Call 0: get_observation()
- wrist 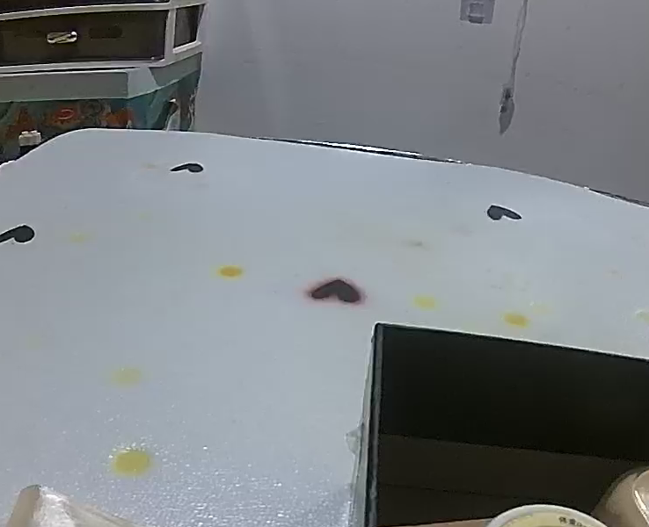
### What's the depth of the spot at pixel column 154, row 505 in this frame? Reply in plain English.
Estimated at 204 mm.

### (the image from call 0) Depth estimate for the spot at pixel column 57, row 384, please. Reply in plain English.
About 257 mm.

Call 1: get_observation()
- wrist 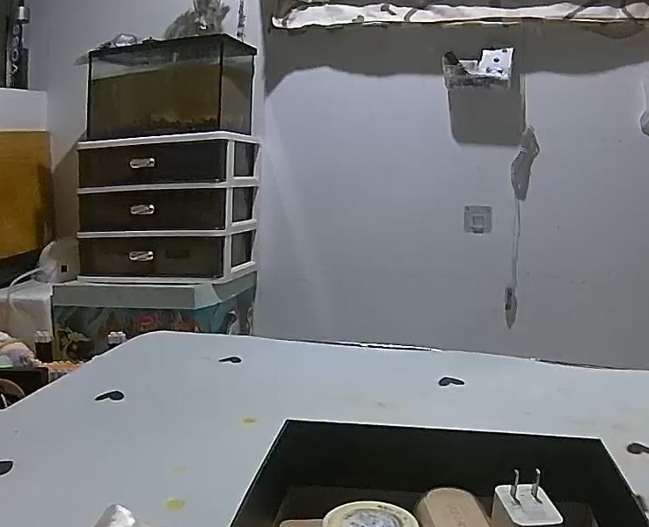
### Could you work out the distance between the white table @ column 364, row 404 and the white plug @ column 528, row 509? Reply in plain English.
Around 298 mm, point to point.

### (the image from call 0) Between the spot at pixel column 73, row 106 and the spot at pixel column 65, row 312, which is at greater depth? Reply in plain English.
Farther: the spot at pixel column 73, row 106

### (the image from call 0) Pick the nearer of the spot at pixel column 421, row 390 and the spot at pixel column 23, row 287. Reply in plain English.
I'd say the spot at pixel column 421, row 390.

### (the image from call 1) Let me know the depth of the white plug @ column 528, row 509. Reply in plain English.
I'd estimate 300 mm.

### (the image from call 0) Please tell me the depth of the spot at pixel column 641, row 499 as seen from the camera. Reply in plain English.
171 mm from the camera.

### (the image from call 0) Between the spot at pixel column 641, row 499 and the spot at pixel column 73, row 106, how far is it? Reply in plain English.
891 mm or so.

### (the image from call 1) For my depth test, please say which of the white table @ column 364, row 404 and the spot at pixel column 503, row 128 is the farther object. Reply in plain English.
The spot at pixel column 503, row 128 is deeper.

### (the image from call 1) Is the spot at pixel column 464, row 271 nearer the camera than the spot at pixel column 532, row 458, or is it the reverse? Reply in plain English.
The spot at pixel column 532, row 458 is the nearer one.

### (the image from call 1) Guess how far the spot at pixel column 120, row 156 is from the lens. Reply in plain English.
Roughly 1204 mm.

